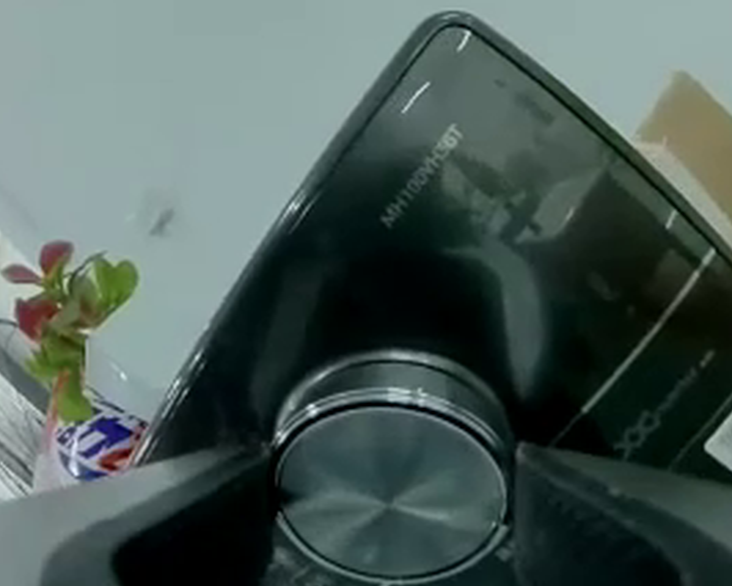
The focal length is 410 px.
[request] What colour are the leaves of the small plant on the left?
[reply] Green and red.
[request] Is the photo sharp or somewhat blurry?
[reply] Somewhat blurry.
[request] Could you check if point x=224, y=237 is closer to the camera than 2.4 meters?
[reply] Yep
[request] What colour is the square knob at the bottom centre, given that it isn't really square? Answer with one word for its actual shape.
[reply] Round
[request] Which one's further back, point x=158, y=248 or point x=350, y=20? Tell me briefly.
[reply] point x=158, y=248
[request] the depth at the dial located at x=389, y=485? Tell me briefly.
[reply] About 0.093 meters.
